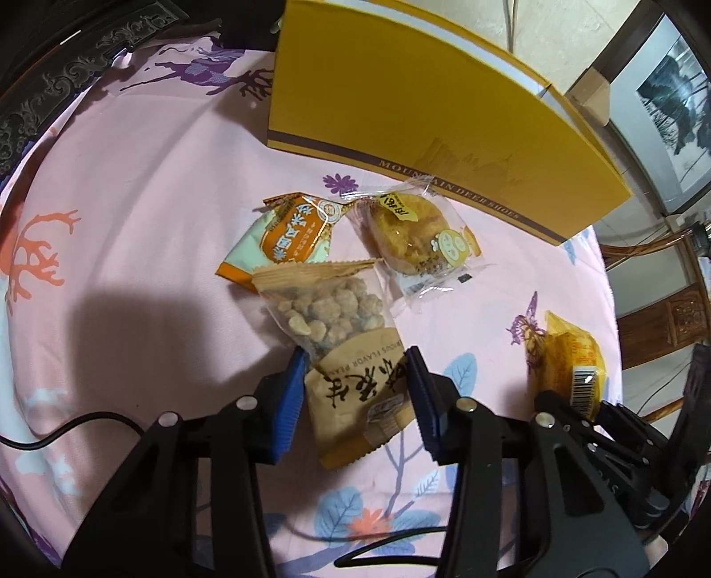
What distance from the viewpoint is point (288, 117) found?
160 mm

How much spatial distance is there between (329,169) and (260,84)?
15.0cm

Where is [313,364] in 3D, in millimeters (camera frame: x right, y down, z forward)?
(-17, 33, 109)

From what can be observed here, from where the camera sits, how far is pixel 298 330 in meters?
0.108

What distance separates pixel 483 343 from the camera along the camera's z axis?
6.84 inches

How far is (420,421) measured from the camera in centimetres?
8.6

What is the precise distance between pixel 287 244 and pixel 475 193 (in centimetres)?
16.3

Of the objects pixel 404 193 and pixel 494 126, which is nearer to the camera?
pixel 494 126

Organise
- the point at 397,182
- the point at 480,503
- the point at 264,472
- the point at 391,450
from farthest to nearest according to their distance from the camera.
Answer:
the point at 397,182
the point at 391,450
the point at 264,472
the point at 480,503

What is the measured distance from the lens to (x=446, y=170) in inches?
7.48

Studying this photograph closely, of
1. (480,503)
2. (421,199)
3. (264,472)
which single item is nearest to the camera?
(480,503)

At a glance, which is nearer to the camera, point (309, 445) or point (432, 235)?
point (309, 445)

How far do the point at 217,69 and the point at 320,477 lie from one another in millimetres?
396

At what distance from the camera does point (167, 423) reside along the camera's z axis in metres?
0.061

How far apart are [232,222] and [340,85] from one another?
0.108 meters

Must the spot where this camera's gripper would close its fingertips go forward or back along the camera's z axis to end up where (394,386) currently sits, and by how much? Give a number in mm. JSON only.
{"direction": "back", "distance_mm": 21}

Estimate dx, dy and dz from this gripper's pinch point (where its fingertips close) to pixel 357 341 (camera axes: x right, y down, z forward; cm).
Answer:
(0.1, -1.1, -2.0)

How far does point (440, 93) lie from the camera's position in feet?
0.428

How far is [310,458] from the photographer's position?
0.385 ft

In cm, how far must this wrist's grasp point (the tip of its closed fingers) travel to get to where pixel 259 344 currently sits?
4.9

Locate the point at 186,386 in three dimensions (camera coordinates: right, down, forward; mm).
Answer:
(-85, 52, 113)

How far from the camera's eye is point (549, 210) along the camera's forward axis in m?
0.205

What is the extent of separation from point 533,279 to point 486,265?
0.210 ft

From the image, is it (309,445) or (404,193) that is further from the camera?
(404,193)

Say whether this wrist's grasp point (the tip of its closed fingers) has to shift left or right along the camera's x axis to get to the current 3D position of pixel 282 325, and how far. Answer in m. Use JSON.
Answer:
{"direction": "left", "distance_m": 0.030}

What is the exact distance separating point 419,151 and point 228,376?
0.619ft

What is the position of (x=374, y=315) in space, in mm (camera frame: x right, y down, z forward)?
(8, 14, 116)
